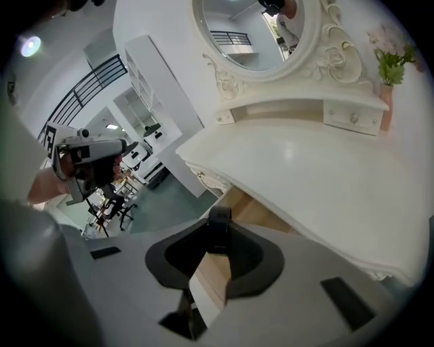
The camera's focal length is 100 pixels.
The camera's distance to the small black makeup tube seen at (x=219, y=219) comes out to 9.5 centimeters.
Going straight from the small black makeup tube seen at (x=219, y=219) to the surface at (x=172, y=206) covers 158.5 centimeters.
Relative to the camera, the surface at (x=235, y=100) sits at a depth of 49.4 centimeters.
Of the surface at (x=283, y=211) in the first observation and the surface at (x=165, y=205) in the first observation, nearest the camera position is the surface at (x=283, y=211) in the first observation.
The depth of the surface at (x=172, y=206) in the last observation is 144.2 centimeters.
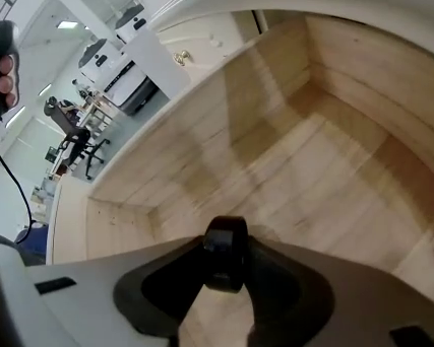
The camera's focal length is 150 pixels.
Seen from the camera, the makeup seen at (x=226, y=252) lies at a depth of 9.0 centimeters.
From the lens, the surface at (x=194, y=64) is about 26.2 centimeters away.
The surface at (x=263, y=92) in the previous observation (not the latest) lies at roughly 35.7 centimeters from the camera.
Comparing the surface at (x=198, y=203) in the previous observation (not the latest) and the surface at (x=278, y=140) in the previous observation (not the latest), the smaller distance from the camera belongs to the surface at (x=278, y=140) in the previous observation (not the latest).
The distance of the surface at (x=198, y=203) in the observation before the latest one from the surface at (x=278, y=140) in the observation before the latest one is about 119.1 centimeters.
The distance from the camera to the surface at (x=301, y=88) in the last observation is 12.7 centimeters.
